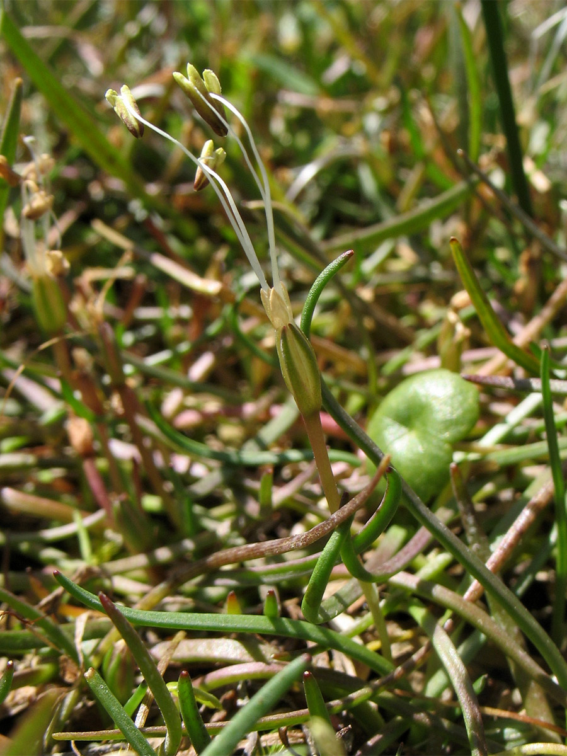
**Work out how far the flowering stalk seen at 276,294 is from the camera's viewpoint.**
Around 4.2 centimeters.

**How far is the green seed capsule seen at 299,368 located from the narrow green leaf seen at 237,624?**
Around 1.4 centimeters.

